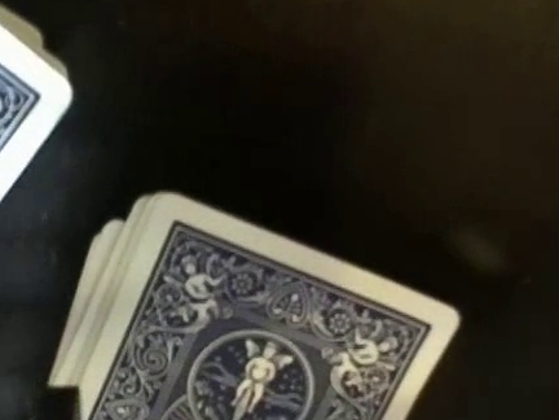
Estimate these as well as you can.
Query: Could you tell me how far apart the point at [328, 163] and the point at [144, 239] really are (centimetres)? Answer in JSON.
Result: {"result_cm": 3.7}
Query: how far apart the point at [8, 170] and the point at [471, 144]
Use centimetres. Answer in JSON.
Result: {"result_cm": 8.5}
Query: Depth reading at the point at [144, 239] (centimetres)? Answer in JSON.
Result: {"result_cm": 17.8}
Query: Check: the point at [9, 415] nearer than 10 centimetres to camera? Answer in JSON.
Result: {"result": false}
